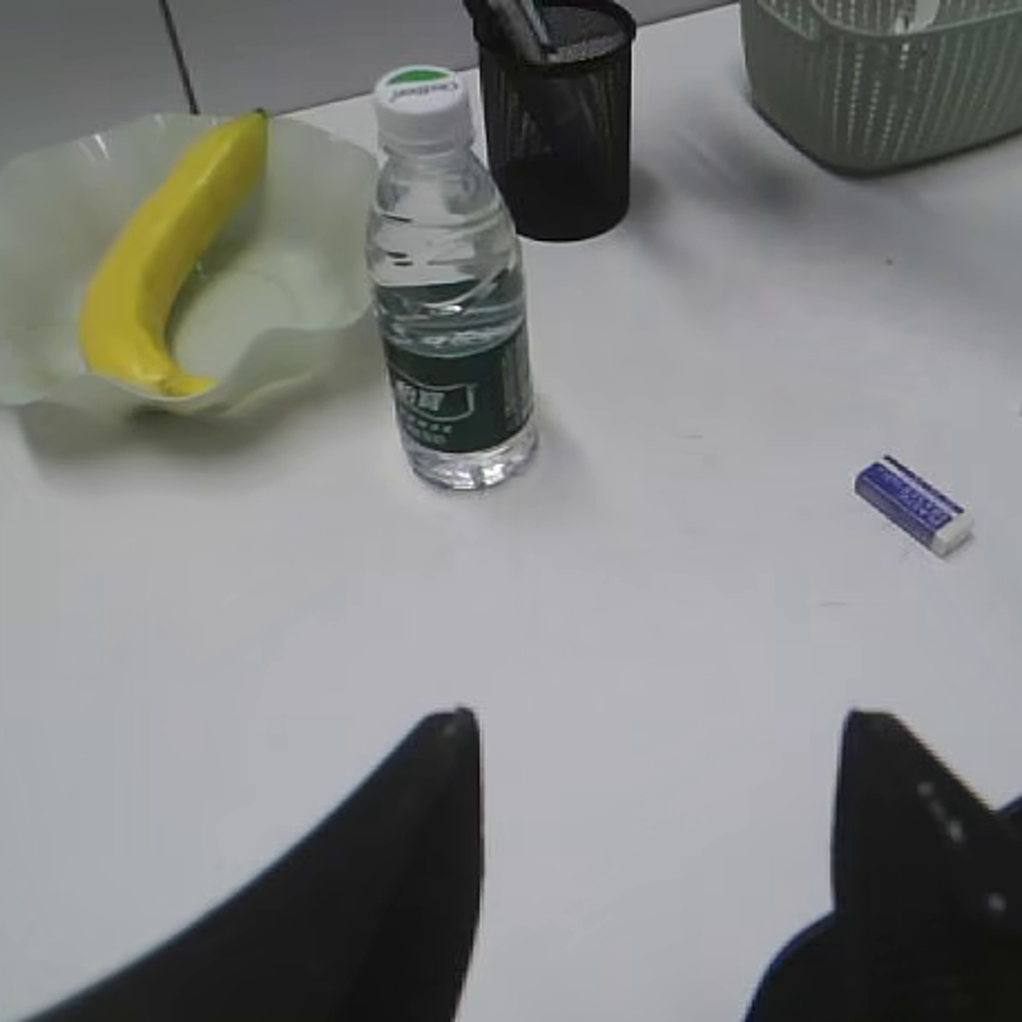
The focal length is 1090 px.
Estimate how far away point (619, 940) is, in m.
0.351
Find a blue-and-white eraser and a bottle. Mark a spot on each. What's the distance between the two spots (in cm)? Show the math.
Blue-and-white eraser: pixel (886, 485), depth ~ 46.7 cm
Bottle: pixel (445, 255), depth ~ 39.3 cm
Gap in the image plane ~ 19.3 cm
Depth gap = 46.7 - 39.3 = 7.4 cm
Distance = sqrt(gap in the image plane**2 + depth gap**2) = sqrt(19.3**2 + 7.4**2) = 20.7 cm
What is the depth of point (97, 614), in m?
0.430
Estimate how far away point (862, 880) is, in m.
0.106
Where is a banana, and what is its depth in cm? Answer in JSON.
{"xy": [177, 222], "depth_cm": 53.4}
